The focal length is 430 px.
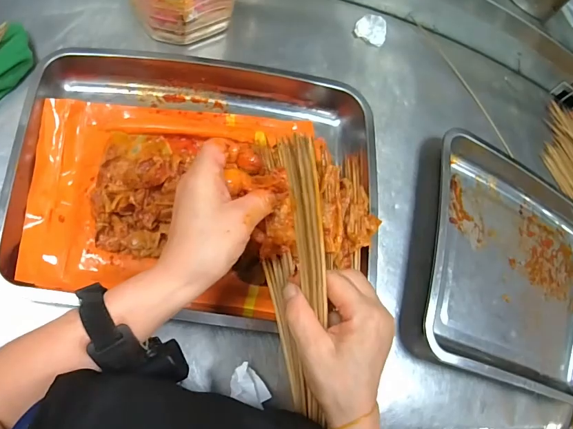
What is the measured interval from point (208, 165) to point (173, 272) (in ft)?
0.27

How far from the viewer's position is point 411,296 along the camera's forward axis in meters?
0.50

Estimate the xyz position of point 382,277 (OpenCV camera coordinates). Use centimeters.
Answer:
(11.7, 6.9, 49.3)

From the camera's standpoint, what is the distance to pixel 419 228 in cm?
53.3

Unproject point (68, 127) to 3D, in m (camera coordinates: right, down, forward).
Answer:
(-0.232, -0.103, 0.419)

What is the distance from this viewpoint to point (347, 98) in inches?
20.33

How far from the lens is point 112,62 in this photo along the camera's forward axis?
450 mm

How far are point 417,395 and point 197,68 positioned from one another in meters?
0.46

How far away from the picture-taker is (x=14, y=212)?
1.229 feet

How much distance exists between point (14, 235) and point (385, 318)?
0.36 metres

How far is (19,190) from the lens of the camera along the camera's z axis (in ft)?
1.25

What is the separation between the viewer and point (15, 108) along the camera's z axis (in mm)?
430

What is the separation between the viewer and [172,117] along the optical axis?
0.46 m

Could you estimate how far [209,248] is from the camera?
0.29m

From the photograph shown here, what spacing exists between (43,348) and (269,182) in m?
0.21

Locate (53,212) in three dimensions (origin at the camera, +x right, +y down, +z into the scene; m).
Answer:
(-0.242, -0.007, 0.399)

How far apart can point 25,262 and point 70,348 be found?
16.4 centimetres
